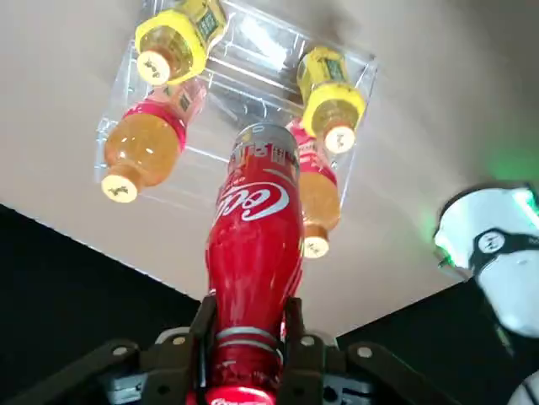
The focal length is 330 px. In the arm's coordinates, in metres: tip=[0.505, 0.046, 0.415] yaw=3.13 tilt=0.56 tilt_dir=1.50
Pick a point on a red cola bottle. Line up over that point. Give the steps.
Red cola bottle: pixel (255, 240)
Spot straight below the gripper: (279, 60)
Offset right in the image ≈ 0.002 m
Offset up in the image ≈ 0.036 m, after correcting for the viewing angle (in raw pixels, the point is below the landing spot)
Image right, in the arm's axes = (cos(yaw), sin(yaw)) = (cos(3.13), sin(3.13)) = (-1.000, 0.012)
Image up, in the arm's axes = (-sin(yaw), cos(yaw)) = (-0.012, -1.000)
Move = offset right * image right + offset up * image up = 0.002 * (-1.000, 0.012) + 0.036 * (-0.012, -1.000) = (-0.002, -0.036) m
Goal = tip + move = (0.505, 0.046) + (-0.002, -0.036) = (0.503, 0.010) m
Length of the move = sqrt((-0.002)^2 + (-0.036)^2) = 0.036 m
Lined up already (within 0.02 m)? 0.036 >= 0.02, so no
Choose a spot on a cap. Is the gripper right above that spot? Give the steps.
Cap: pixel (317, 245)
Spot straight below the gripper: (279, 60)
Offset right in the image ≈ 0.043 m
Offset up in the image ≈ -0.082 m
Image right, in the arm's axes = (cos(yaw), sin(yaw)) = (cos(3.13), sin(3.13)) = (-1.000, 0.012)
Image up, in the arm's axes = (-sin(yaw), cos(yaw)) = (-0.012, -1.000)
Move = offset right * image right + offset up * image up = 0.043 * (-1.000, 0.012) + (-0.082) * (-0.012, -1.000) = (-0.042, 0.083) m
Goal = tip + move = (0.505, 0.046) + (-0.042, 0.083) = (0.463, 0.129) m
Length of the move = sqrt((-0.042)^2 + 0.083^2) = 0.093 m
Lined up (within 0.02 m)? 0.093 >= 0.02, so no
